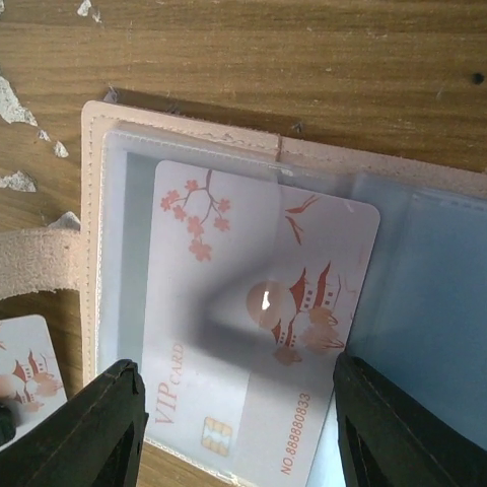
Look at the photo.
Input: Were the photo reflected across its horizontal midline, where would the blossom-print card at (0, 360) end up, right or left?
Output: left
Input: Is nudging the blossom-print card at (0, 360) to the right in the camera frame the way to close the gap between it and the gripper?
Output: yes
